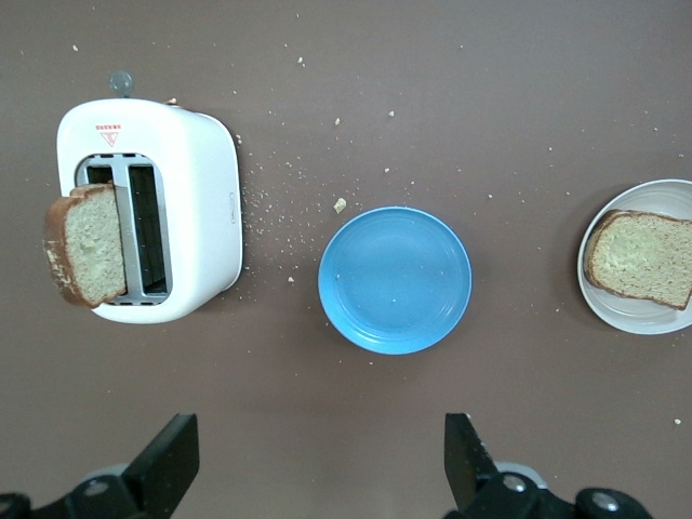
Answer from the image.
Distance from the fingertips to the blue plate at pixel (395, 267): 40.4 cm.
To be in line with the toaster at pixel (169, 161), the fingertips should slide 16.0 cm to the left.
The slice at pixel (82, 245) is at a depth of 36.0 cm.
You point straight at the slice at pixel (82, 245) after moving 22.1 cm to the left and 6.1 cm up.
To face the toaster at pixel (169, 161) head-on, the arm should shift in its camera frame up.
